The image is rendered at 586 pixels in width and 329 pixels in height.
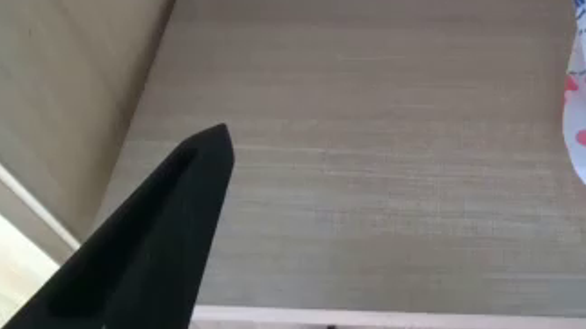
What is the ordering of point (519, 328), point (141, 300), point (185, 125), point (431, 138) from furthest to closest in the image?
point (185, 125)
point (431, 138)
point (519, 328)
point (141, 300)

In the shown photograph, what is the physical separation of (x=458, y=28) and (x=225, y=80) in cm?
21.1

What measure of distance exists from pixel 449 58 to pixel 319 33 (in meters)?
0.119

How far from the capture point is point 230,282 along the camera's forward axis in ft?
1.371

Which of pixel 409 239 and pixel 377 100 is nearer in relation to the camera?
pixel 409 239

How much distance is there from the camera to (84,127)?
1.585 ft

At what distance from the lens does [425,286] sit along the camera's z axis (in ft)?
1.293

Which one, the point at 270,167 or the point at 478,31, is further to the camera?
the point at 478,31

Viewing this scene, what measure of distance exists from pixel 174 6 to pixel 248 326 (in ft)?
1.012

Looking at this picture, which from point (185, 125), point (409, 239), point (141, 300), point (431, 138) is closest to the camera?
point (141, 300)

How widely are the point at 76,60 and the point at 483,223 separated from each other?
31.7 centimetres

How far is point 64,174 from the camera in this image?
463 mm

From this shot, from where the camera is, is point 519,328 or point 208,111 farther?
point 208,111

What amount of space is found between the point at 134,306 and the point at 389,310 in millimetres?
319

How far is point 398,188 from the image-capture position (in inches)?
17.30

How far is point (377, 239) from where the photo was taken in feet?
1.375

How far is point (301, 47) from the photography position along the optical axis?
0.534 meters

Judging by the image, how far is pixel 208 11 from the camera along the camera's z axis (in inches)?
22.57

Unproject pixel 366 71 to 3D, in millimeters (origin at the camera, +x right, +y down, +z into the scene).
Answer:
(63, -79, 509)

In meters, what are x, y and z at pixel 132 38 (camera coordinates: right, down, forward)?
(-0.132, -0.106, 0.537)

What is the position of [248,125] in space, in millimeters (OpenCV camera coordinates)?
(-33, -30, 492)

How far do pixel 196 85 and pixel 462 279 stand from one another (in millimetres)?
274

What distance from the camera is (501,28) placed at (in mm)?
518
